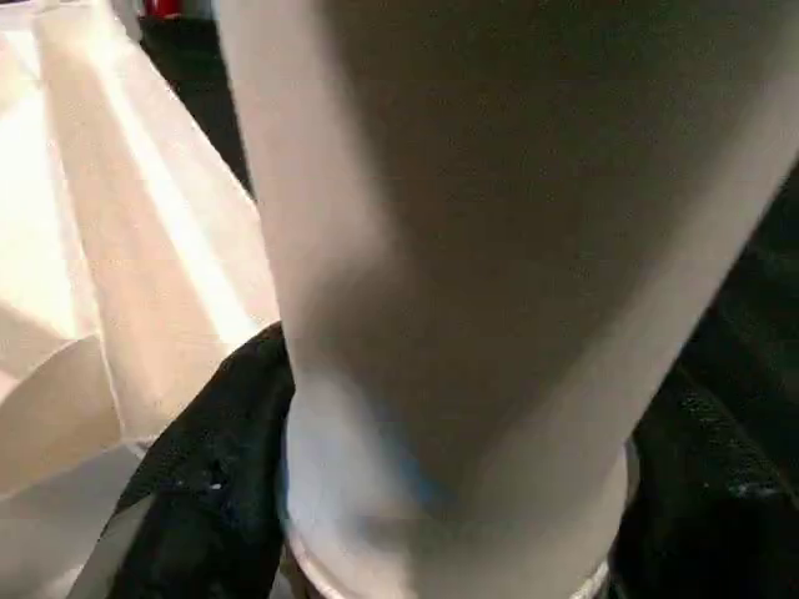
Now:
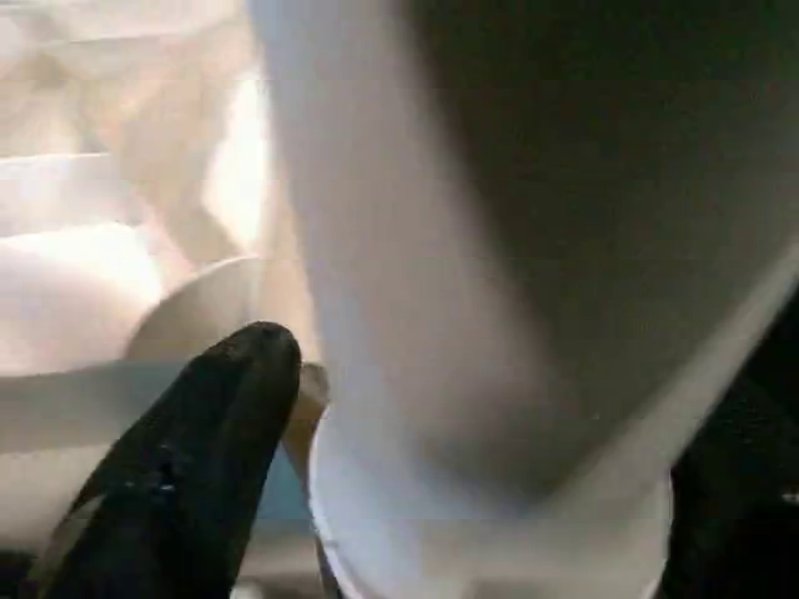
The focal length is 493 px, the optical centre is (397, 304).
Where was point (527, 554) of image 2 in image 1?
out of view
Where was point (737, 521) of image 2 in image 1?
on the gripper
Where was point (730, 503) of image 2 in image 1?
on the gripper
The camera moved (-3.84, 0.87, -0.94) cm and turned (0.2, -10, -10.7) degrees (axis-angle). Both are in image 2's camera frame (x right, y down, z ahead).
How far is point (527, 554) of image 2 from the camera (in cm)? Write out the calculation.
In image 1: out of view, so can't triangulate
Depth by eye ~ 7.1 cm
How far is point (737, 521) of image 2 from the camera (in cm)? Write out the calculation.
In image 1: it moves with the camera, so can't triangulate
Depth by eye ~ 6.3 cm
